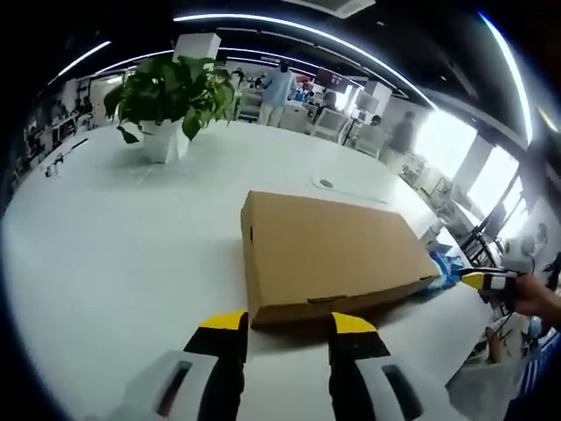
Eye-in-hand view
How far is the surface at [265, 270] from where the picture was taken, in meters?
Depth: 0.160 m.

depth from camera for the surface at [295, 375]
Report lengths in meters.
That's 0.164 m.

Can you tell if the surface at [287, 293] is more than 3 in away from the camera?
yes

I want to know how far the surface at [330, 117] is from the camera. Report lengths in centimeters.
About 214.0 cm from the camera.

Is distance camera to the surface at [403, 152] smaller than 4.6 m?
yes

